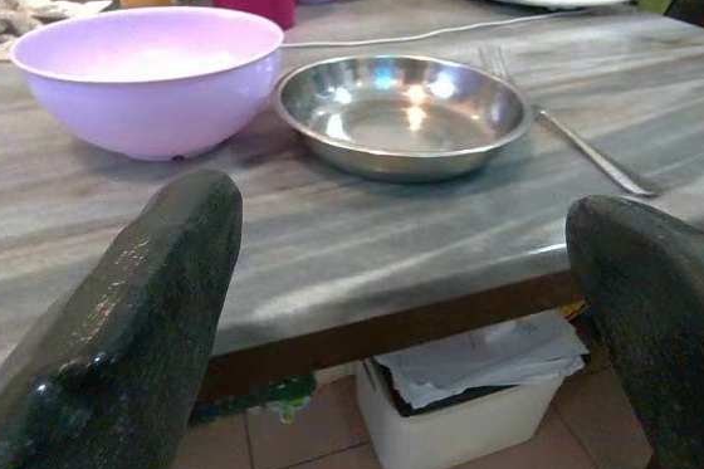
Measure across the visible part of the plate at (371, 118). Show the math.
Actual size ≈ 14.4 cm
Edge pixels: (283, 118), (533, 118)
Apparent size = 533 − 283 = 250 px
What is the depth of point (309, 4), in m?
0.640
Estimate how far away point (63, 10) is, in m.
0.558
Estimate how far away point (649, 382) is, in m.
0.075
